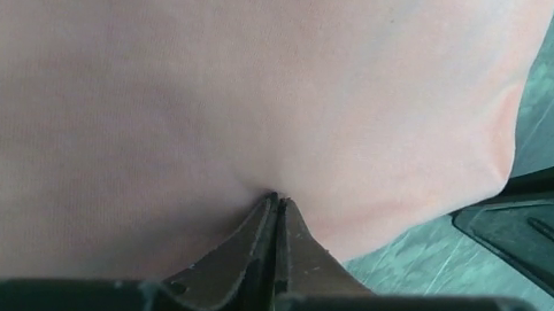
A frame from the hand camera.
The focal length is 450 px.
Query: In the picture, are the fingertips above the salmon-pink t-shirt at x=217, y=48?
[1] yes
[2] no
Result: 2
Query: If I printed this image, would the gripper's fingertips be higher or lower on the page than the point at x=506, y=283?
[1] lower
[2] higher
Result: 2
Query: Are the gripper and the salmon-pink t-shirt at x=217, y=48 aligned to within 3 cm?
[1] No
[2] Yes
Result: 1
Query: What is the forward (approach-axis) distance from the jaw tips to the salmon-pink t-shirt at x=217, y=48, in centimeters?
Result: 1.4 cm
